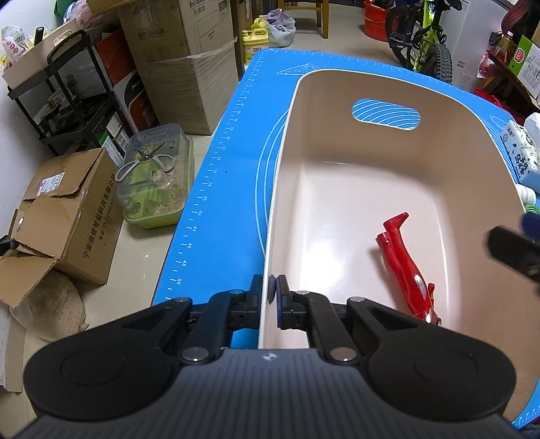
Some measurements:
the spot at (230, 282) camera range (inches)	9.2
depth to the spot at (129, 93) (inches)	29.8
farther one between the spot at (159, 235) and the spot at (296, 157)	spot at (159, 235)
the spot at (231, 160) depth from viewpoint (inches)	12.0
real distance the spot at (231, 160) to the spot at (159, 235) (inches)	22.3
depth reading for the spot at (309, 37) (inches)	58.7
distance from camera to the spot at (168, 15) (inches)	20.2
